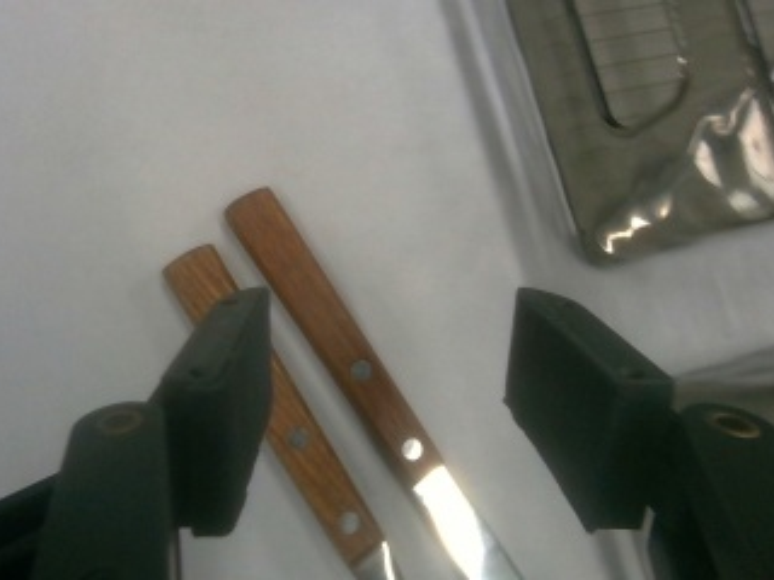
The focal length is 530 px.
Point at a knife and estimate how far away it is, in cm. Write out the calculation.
Pixel: (262, 225)
Endpoints: (351, 405), (390, 381)
Size in pixels = √((390 - 351)² + (405 - 381)²) = 46 px
Physical size ≈ 1.4 cm
Distance = focal length · physical size / size in pixels = 530 · 1.4 / 46 = 16.1 cm
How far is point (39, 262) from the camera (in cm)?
15.3
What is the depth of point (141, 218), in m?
0.159
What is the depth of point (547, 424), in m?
0.087
